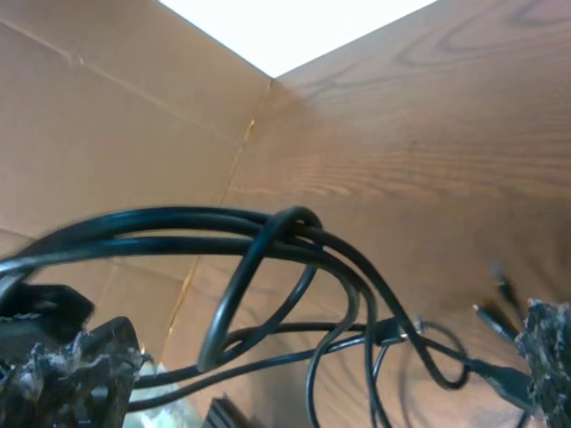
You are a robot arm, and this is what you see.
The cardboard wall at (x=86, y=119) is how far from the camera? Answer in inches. 34.6in or so.
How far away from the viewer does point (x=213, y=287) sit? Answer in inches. Point (x=213, y=287) sits about 34.8in away.
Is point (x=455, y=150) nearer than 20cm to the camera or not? No.
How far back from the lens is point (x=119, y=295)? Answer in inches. Its depth is about 37.3in.
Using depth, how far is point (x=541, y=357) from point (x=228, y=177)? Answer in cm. They're about 99.6cm apart.
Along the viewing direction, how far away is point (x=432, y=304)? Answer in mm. About 409mm.
